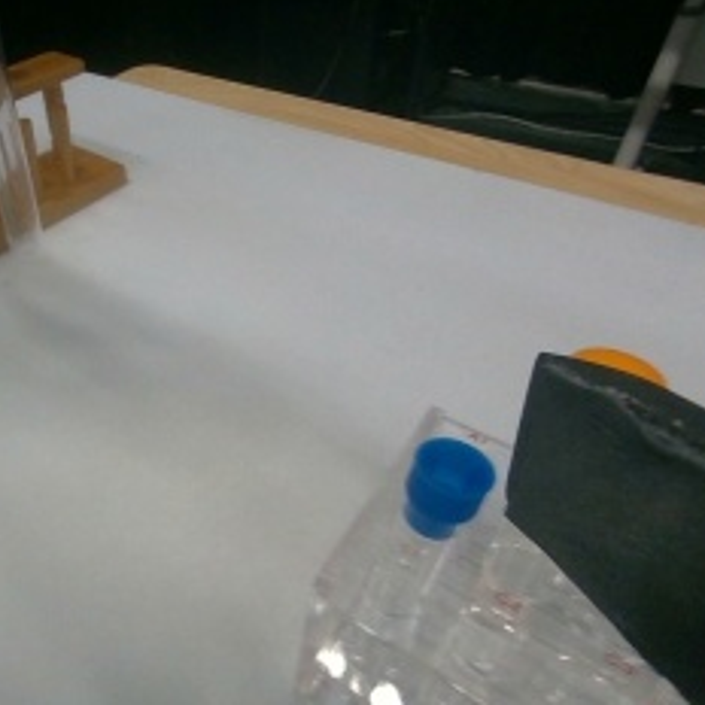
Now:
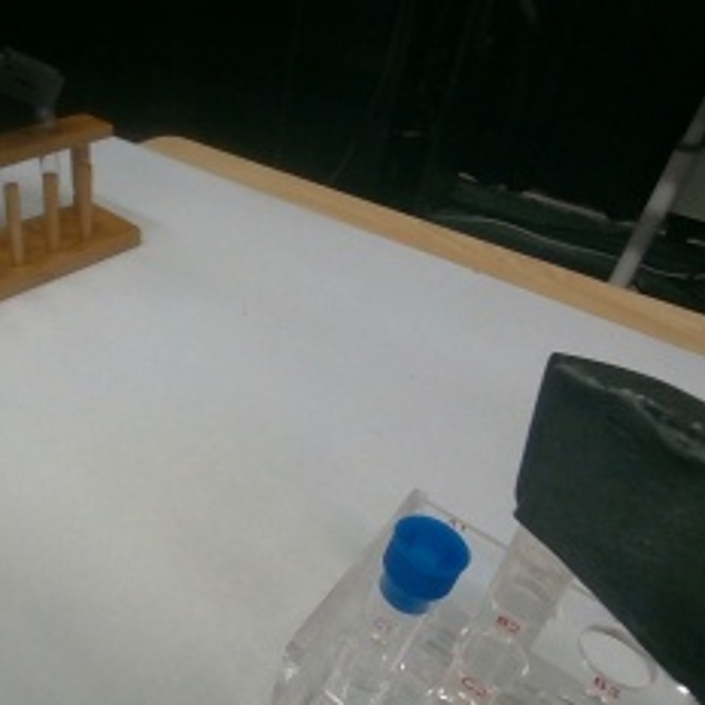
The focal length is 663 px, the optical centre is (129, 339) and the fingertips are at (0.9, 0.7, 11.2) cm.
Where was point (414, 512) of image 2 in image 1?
[434, 433]
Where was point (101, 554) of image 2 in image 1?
[119, 504]
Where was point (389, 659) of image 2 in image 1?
[419, 583]
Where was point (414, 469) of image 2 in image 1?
[430, 383]
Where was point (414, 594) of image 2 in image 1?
[440, 519]
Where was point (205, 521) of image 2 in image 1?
[221, 459]
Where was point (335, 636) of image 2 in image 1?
[362, 565]
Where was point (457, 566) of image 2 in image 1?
[482, 488]
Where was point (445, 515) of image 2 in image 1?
[465, 430]
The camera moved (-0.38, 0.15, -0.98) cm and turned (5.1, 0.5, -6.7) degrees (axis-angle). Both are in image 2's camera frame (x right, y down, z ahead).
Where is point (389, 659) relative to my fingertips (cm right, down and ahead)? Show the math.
Same point in image 1: (419, 583)
Lens distortion: small
With the camera's turn undone = (419, 583) rotated by (-5.1, -0.5, 6.7) degrees = (389, 685)
Parallax in y = 685 − 659 = 26 px
Pixels from centre = 685 − 339 = 346 px
Depth = (focal length × move down − pixels from centre × move ahead) ÷ parallax = (663 × 0.15 − 346 × (-0.98)) ÷ 26 = (99.45 − (-339.08)) ÷ 26 = 438.53 ÷ 26 = 16.9 cm
Right of the camera = (x − centre x) × depth ÷ focal length = (389 − 129) × 16.9 ÷ 663 = 6.6 cm
Down from the camera = (y − centre y) × depth ÷ focal length = (659 − 339) × 16.9 ÷ 663 = 8.2 cm
Offset = (right, down, depth) − fingertips = (6.6, 8.2, 16.9) − (0.9, 0.7, 11.2) = (5.7, 7.5, 5.7) cm
Would the fingertips close on that exact spot? no
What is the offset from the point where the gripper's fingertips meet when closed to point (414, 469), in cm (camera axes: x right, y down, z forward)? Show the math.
Same point in image 1: (430, 383)
Lens distortion: small
With the camera's turn undone = (430, 383) rotated by (-5.1, -0.5, 6.7) degrees = (416, 477)
Parallax in y = 477 − 469 = 8 px, too small to triangulate
Depth ≈ 32.2 cm
Right of the camera = (x − centre x) × depth ÷ focal length = (414 − 129) × 32.2 ÷ 663 = 13.8 cm
Down from the camera = (y − centre y) × depth ÷ focal length = (469 − 339) × 32.2 ÷ 663 = 6.3 cm
Offset = (right, down, depth) − fingertips = (13.8, 6.3, 32.2) − (0.9, 0.7, 11.2) = (12.9, 5.6, 21.0) cm
Would the fingertips close on that exact spot? no
